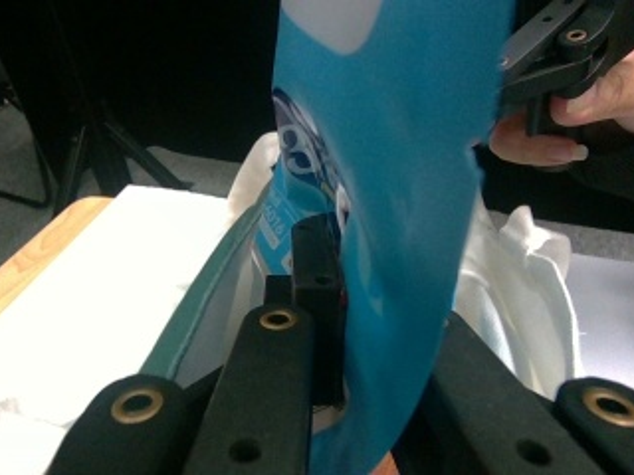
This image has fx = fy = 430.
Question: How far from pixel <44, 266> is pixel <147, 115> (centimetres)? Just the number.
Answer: 110.8

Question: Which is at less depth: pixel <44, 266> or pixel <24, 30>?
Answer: pixel <44, 266>

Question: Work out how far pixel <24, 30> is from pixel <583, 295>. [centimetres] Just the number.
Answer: 128.8

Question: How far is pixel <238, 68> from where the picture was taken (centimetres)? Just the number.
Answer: 115.3

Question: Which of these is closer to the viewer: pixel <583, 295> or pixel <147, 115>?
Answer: pixel <583, 295>

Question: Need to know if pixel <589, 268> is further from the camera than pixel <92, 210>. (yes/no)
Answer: No

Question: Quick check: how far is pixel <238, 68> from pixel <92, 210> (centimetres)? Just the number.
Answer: 85.0

